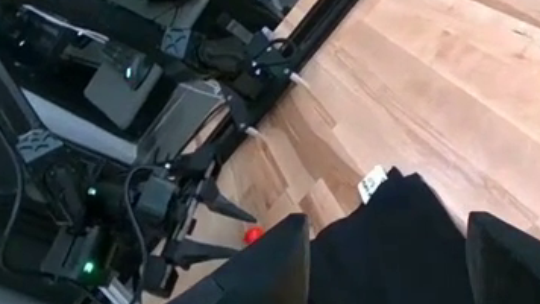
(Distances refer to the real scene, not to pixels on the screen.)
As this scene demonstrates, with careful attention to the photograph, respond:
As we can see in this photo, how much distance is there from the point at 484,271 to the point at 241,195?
2.129 feet

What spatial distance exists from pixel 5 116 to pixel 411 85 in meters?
0.47

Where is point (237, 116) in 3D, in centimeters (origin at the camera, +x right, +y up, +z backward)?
(-4.8, 5.7, -80.9)

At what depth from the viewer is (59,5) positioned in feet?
2.16

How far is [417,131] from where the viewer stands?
502 millimetres

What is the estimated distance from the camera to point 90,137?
378.2cm

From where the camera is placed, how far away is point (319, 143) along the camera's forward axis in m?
0.64

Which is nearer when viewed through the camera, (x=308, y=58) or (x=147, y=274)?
(x=147, y=274)

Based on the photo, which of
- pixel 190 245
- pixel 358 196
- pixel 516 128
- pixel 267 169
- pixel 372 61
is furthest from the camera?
pixel 267 169

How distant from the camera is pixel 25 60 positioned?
3.58 metres

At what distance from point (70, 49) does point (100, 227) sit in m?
3.30

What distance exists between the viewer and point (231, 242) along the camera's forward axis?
622 millimetres

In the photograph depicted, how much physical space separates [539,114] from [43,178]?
0.53 metres

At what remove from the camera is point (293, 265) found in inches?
3.38

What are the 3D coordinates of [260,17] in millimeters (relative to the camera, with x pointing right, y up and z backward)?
(-20, 347, -1295)

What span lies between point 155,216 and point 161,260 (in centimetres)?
5.1

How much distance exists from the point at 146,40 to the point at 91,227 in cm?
26.6

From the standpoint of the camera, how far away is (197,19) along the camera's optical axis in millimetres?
1234

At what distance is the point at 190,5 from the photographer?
1239mm

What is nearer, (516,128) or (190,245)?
(516,128)

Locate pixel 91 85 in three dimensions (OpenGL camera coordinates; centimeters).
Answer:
(-53.4, 20.2, -161.0)

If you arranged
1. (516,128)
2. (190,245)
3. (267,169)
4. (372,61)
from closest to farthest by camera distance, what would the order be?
(516,128)
(190,245)
(372,61)
(267,169)

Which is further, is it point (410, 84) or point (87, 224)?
point (87, 224)
